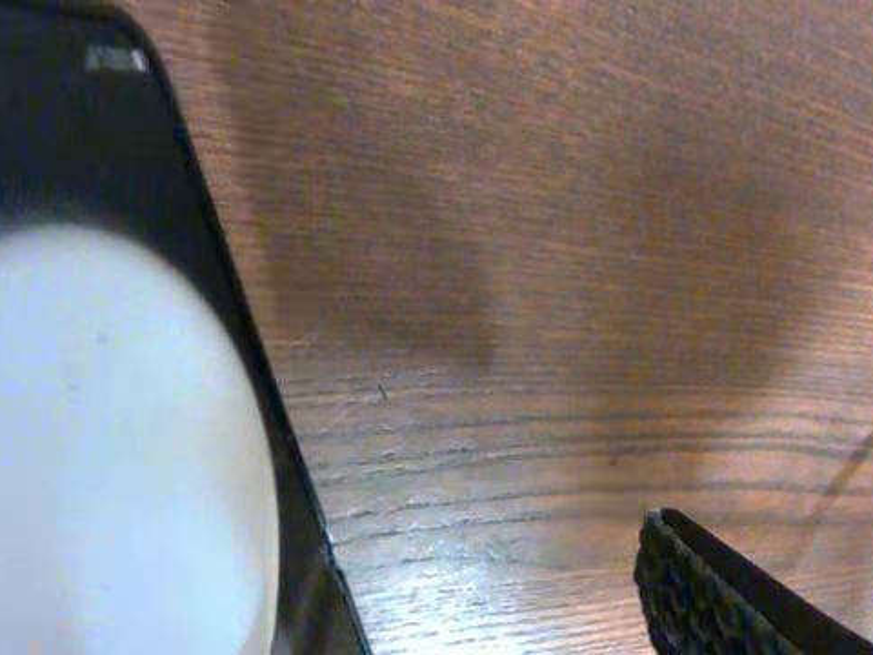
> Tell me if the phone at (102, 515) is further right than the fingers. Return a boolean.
false
